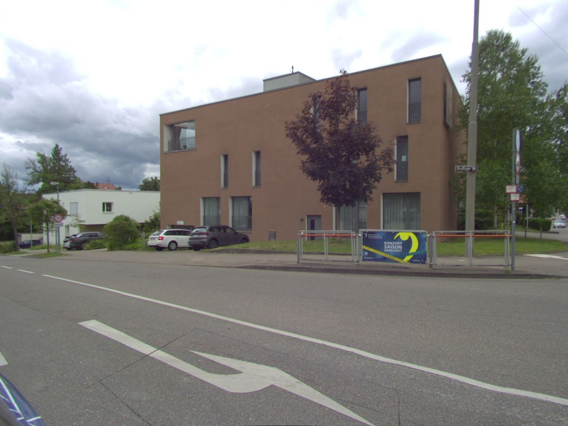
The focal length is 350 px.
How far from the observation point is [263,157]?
25.4m

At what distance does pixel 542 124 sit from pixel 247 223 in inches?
765

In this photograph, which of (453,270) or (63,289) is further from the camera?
(453,270)

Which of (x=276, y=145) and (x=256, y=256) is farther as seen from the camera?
(x=276, y=145)

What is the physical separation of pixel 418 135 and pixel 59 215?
25961 mm

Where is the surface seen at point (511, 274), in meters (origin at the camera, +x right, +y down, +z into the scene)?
(5.74, 1.52, 8.93)

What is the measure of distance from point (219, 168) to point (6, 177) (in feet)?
79.5

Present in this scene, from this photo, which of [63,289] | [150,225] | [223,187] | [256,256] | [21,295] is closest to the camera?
[21,295]

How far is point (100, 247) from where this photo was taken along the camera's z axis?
34.2 m

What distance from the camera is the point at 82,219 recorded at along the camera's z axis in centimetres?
4899

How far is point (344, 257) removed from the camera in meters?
13.1

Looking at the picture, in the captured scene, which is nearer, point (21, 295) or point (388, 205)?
point (21, 295)

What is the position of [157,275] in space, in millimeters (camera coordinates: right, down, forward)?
(-4160, 1986, 11657)

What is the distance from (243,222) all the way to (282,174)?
5164mm

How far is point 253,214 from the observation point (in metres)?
26.0

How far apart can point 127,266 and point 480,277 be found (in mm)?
13666

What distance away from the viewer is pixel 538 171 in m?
17.8

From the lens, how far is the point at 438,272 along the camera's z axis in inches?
368

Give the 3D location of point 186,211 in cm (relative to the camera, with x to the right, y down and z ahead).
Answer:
(-826, -11, 2991)

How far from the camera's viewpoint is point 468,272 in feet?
30.4

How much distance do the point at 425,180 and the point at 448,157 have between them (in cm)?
339

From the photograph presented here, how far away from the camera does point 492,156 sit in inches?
814

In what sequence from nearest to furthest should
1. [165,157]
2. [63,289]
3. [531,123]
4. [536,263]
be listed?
[63,289], [536,263], [531,123], [165,157]
